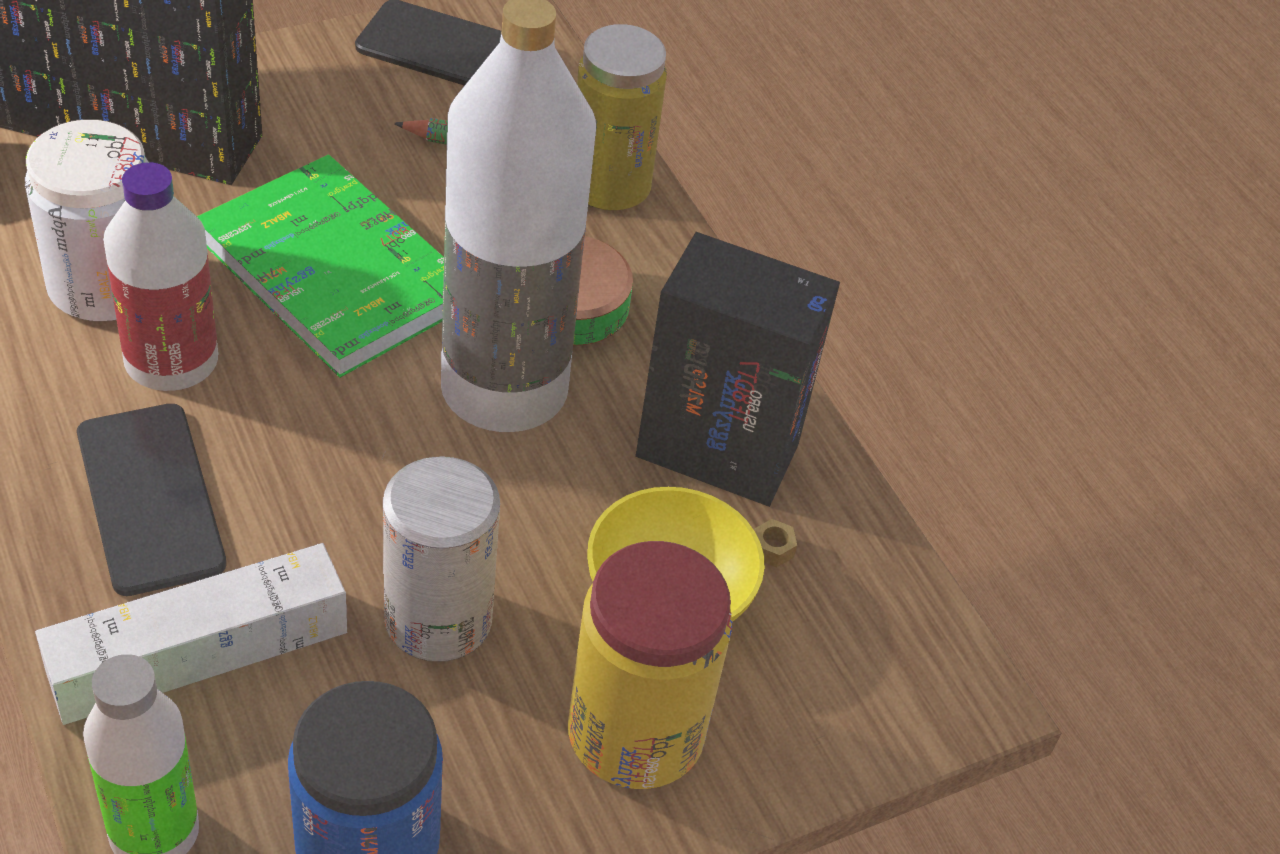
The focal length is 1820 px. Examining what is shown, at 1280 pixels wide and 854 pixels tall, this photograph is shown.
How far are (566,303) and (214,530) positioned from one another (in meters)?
0.263

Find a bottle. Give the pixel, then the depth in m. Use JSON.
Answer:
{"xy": [160, 283], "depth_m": 1.144}

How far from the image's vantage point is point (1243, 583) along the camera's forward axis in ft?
7.719

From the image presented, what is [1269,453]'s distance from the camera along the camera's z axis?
2.510m

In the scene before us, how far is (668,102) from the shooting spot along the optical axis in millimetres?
2880

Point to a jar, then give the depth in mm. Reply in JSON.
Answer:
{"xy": [623, 111], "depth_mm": 1301}

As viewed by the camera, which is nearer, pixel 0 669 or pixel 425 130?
pixel 425 130

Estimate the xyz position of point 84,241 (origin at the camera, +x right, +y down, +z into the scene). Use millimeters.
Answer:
(-364, -122, 1189)

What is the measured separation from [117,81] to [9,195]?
11.7 centimetres

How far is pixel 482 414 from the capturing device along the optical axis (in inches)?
47.80

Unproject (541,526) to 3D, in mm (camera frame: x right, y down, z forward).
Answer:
(-64, 64, 1175)

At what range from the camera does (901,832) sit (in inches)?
81.20

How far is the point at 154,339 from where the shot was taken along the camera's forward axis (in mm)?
1181

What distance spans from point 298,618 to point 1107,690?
4.594 feet

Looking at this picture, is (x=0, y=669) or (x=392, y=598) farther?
(x=0, y=669)

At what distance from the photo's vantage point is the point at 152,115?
1.323 metres

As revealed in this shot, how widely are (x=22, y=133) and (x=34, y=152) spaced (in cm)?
20.5

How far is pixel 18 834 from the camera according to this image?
1.952 meters

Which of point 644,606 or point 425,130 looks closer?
point 644,606
